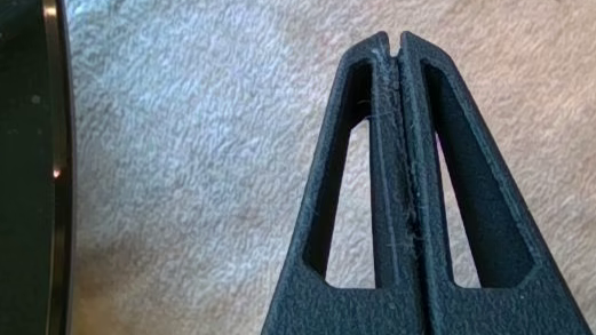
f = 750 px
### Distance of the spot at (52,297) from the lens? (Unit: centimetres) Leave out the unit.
23.2

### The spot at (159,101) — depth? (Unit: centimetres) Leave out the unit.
67.0

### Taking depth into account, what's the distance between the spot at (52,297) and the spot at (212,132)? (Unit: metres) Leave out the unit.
0.441

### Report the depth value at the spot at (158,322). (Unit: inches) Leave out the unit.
26.2

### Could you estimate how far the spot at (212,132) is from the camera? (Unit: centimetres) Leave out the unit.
66.7

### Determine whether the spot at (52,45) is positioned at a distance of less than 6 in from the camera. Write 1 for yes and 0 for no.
0

